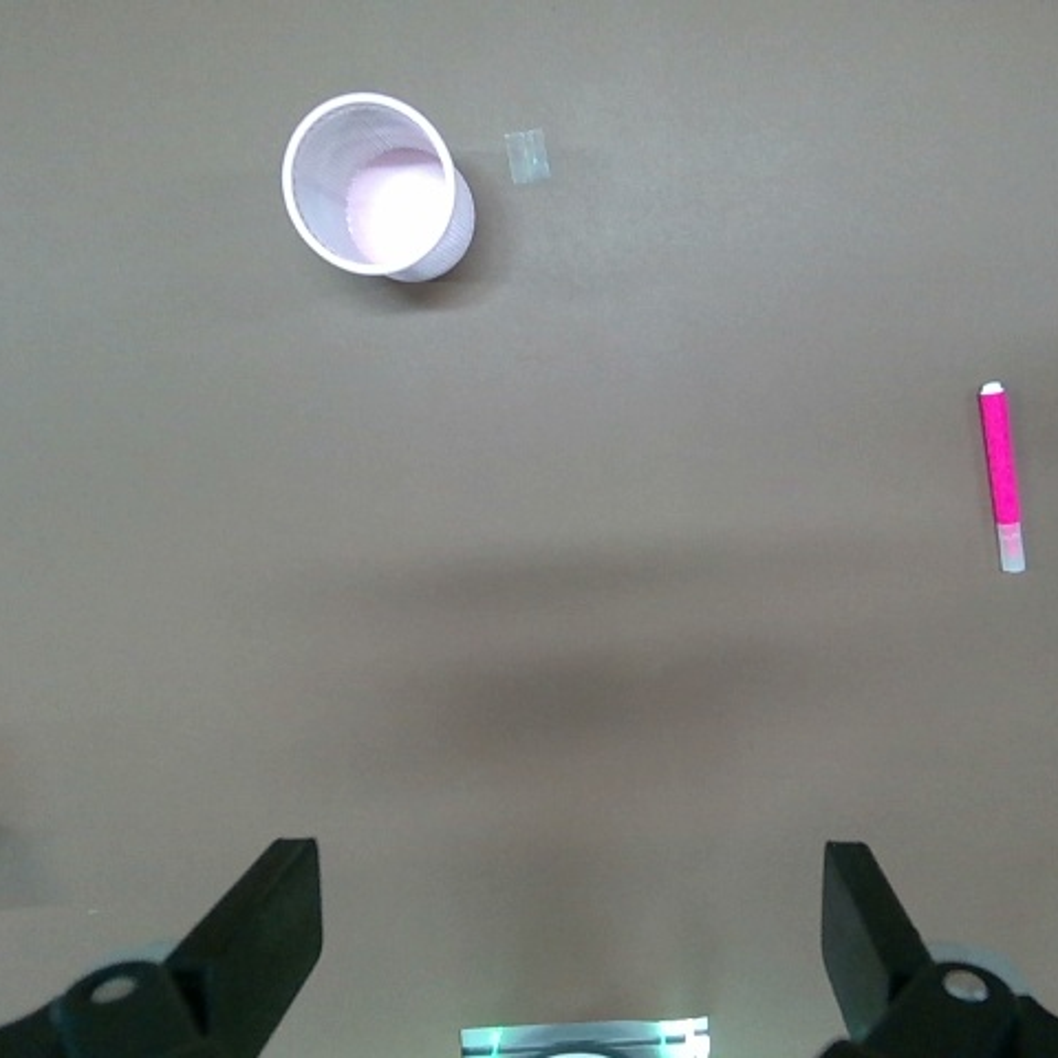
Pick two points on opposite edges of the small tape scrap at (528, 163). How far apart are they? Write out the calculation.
Actual size ~ 3.2 cm
Opposite edges: (522, 131), (532, 183)
Size in pixels = sqrt((532 - 522)**2 + (183 - 131)**2) = 53 px
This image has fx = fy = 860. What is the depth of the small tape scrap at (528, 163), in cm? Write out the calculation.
Depth = focal length * actual size / size in pixels = 860 * 3.2 / 53 = 51.9 cm
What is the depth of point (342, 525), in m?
0.578
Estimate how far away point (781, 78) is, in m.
0.526
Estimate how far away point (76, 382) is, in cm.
55.2
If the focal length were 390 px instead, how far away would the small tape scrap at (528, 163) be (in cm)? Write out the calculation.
Depth = focal length * actual size / size in pixels = 390 * 3.2 / 53 = 23.5 cm
